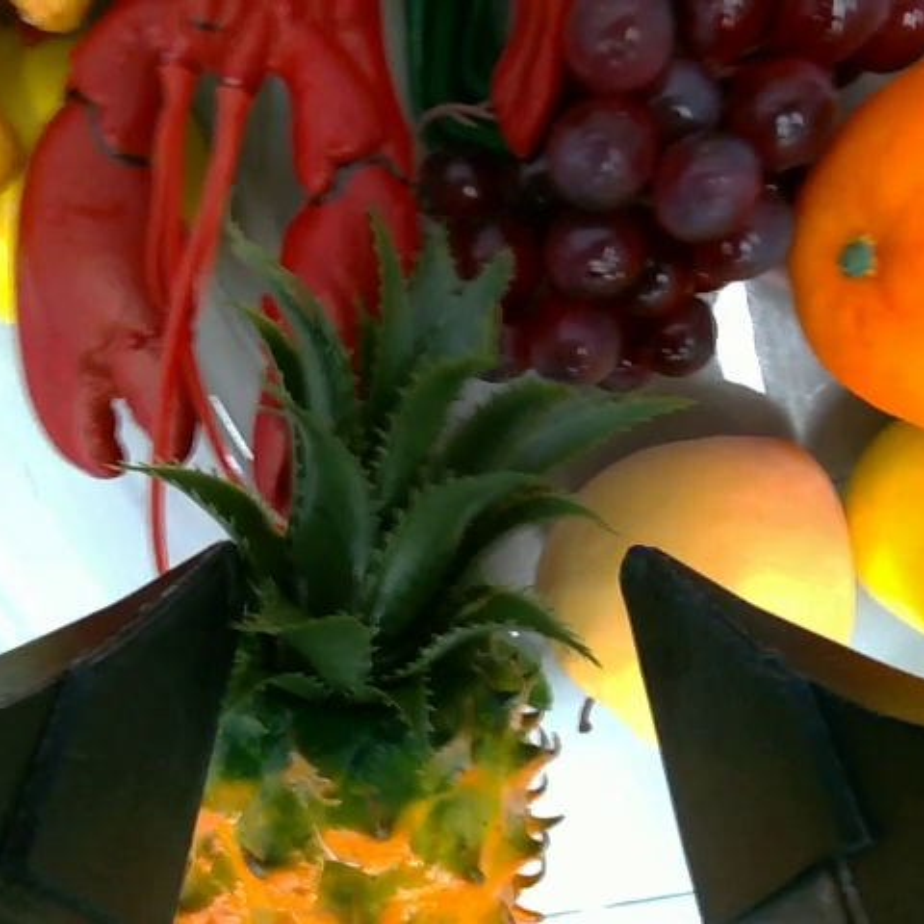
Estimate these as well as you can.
Vertical direction in the photo, the pineapple at <384, 749> to the yellow fruit at <744, 509>: up.
If the robot picked up the pineapple at <384, 749>, it would carry it to the yellow fruit at <744, 509> by moving it to the right in the frame.
